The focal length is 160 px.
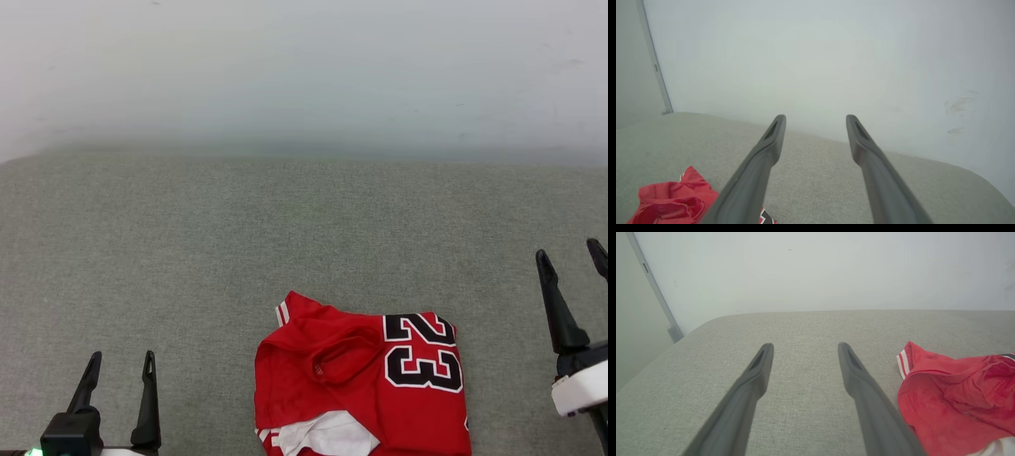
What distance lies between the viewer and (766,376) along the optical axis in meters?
0.087

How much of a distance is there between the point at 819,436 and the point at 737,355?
0.701 ft

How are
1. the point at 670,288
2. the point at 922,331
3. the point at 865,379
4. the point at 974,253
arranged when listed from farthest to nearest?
1. the point at 670,288
2. the point at 974,253
3. the point at 922,331
4. the point at 865,379

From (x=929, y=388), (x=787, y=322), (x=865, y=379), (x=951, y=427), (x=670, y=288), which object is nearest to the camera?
(x=865, y=379)

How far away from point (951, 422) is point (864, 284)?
1.820ft

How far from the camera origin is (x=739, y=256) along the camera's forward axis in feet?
1.938

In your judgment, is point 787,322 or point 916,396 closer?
point 916,396

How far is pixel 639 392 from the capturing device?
0.258 m

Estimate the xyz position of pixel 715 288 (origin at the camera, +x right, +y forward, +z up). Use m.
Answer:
(-0.428, 0.668, 0.238)

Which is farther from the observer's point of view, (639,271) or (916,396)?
(639,271)

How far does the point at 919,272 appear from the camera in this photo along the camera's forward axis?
0.595 m

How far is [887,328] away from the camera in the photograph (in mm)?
368

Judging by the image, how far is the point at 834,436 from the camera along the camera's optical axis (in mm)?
192

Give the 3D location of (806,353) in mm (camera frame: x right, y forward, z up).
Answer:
(-18, 309, -17)

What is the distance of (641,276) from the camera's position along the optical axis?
1.955 feet

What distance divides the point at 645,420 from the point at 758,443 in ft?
0.579

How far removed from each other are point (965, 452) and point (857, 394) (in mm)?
174

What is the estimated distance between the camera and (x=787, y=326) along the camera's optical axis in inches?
16.07

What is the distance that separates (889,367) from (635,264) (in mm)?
953

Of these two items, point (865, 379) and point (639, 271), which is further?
point (639, 271)

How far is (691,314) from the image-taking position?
0.748 meters

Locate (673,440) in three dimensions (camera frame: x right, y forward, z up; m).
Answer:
(-0.176, 0.191, -0.120)

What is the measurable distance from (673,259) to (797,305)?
540 millimetres
